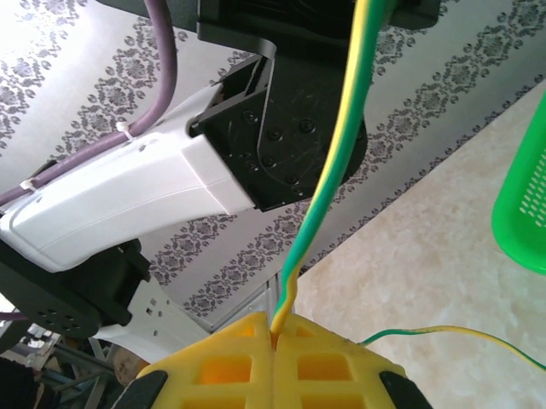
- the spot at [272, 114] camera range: 5.1 inches
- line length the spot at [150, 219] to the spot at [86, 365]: 141.3 inches
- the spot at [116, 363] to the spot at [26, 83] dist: 130.8 inches
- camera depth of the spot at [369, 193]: 26.6 inches
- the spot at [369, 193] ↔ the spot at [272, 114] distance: 22.8 inches
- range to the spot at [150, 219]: 7.6 inches
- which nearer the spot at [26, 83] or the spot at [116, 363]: the spot at [26, 83]
